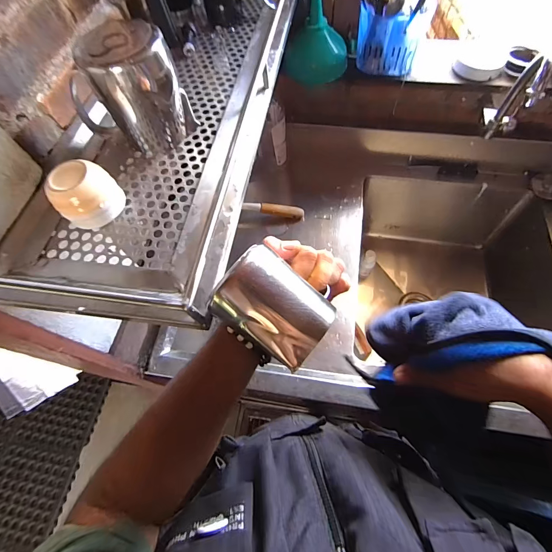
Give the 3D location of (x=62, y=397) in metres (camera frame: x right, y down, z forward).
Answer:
(-0.865, 0.486, 1.405)

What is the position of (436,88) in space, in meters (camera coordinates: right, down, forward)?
(0.367, -0.428, 0.683)

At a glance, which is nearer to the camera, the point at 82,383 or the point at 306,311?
the point at 306,311

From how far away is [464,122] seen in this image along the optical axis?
0.72m

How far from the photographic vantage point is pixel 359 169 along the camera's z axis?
1.10 m

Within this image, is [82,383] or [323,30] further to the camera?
[82,383]

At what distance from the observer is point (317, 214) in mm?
817

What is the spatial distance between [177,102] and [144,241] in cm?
16.9

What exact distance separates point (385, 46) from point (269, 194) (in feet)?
1.49

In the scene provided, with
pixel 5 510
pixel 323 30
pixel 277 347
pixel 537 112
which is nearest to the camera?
pixel 277 347

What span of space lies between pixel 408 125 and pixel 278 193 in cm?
39.1

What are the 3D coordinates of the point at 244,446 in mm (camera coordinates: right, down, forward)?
(-40, 227, 456)

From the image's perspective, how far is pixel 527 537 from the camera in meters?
0.25

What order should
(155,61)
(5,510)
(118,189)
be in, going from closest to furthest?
(155,61)
(118,189)
(5,510)

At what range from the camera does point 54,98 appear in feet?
1.28

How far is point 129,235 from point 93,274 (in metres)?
0.05

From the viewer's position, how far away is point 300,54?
2.147 feet

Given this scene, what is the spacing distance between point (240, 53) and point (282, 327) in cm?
44.0

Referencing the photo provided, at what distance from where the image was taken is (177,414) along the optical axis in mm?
337

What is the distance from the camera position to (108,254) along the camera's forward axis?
0.34 meters

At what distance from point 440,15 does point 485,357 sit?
6.582ft

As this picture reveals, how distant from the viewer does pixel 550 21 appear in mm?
1065

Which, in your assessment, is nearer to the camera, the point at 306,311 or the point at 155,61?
the point at 306,311
